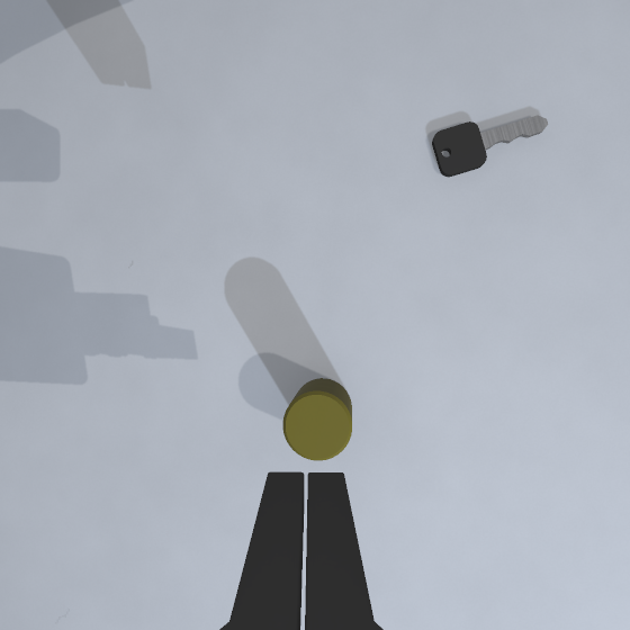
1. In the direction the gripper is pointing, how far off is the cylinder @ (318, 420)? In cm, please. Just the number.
5.2
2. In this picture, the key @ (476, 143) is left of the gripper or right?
right
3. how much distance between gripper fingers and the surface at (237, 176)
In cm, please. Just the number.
14.3
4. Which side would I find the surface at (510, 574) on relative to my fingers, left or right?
right
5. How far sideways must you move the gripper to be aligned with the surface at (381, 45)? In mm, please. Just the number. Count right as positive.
+32
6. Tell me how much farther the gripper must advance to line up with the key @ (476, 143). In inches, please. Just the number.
4.0
